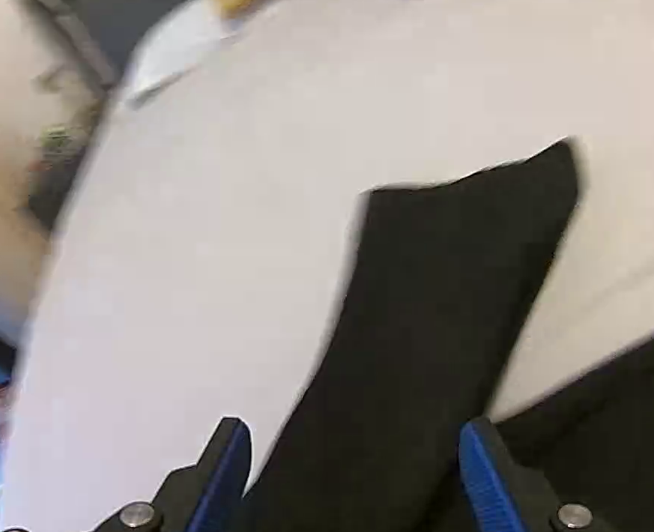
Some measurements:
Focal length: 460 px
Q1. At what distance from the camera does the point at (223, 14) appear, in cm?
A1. The depth is 110.7 cm.

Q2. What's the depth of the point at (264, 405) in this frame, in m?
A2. 0.283 m from the camera.

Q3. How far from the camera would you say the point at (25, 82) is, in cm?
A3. Close to 149.3 cm.

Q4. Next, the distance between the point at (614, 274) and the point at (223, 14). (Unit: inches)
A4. About 47.8 in, straight-line.

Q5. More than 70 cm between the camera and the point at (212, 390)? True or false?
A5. false

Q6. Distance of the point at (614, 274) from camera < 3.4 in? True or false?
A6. false

